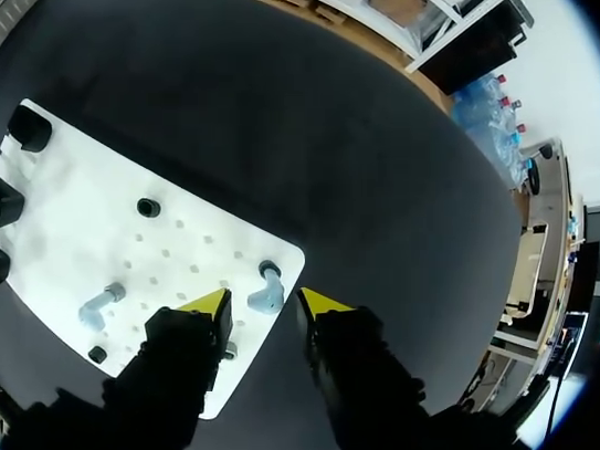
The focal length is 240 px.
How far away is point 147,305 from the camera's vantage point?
4.61 inches

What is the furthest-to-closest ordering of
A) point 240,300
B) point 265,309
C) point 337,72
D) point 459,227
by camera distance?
point 459,227 > point 337,72 > point 240,300 > point 265,309

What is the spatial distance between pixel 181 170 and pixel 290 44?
132 millimetres

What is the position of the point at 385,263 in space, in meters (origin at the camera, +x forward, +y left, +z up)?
(0.169, -0.065, -0.030)

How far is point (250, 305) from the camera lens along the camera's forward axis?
105 millimetres

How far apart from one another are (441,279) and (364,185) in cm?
12.4

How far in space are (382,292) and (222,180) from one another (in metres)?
0.141

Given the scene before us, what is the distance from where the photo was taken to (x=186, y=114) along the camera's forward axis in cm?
12.7

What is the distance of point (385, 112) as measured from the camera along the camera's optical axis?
6.72 inches

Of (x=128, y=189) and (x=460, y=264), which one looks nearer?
(x=128, y=189)

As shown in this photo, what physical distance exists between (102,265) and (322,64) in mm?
218

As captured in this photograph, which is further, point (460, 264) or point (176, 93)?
point (460, 264)

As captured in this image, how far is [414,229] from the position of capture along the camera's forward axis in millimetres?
178

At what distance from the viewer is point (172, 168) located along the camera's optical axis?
0.126 meters

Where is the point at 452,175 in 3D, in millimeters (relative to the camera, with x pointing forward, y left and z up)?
(195, -155, 46)

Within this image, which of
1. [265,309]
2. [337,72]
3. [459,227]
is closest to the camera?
[265,309]

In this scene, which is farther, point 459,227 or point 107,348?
point 459,227

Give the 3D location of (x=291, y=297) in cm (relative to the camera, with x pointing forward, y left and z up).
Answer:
(14.8, 0.5, -4.8)

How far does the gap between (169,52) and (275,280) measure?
0.180 metres

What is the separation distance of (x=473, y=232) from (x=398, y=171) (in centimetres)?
13.1

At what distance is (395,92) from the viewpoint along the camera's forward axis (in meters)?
0.175

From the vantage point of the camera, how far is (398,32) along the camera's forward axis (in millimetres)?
946

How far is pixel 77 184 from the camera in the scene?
100 mm
